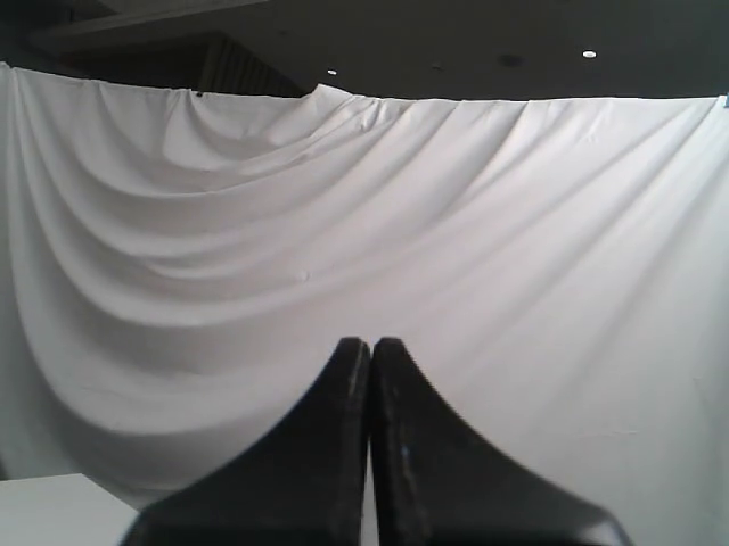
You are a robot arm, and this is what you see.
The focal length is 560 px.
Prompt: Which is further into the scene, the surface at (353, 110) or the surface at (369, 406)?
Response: the surface at (353, 110)

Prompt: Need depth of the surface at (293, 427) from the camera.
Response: approx. 8.0 cm

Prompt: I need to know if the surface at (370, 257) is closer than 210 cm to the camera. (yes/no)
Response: yes

